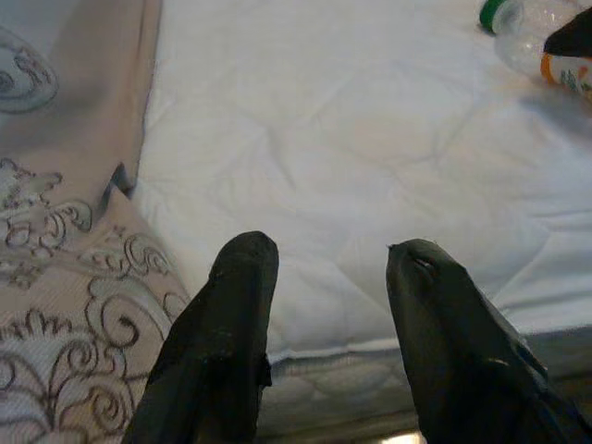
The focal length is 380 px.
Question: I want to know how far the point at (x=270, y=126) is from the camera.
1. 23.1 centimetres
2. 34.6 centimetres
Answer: 2. 34.6 centimetres

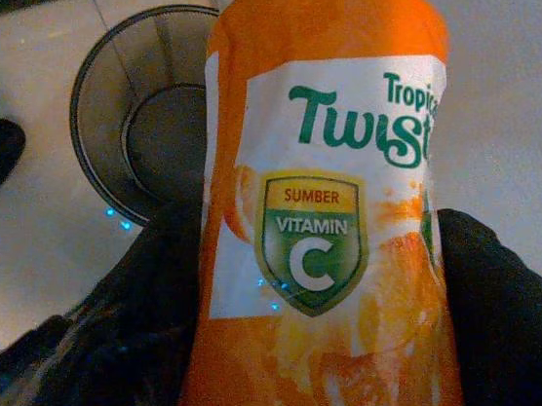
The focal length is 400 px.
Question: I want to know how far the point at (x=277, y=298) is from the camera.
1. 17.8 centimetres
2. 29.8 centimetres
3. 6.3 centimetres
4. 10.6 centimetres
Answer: 3. 6.3 centimetres

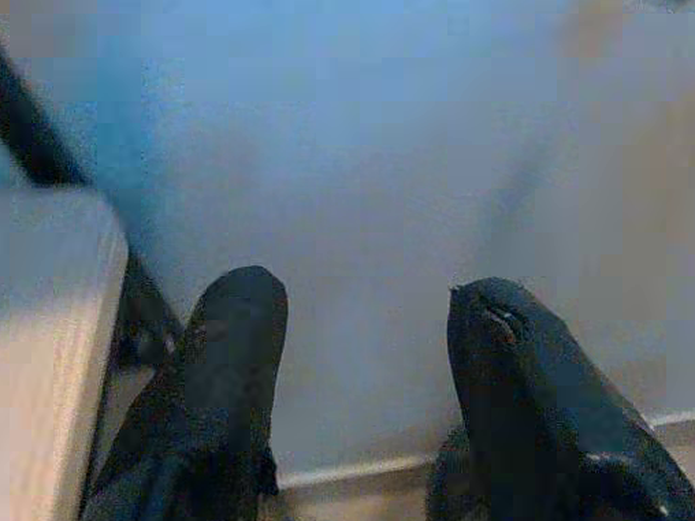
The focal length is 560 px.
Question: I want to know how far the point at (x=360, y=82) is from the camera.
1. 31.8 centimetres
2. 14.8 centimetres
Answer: 1. 31.8 centimetres

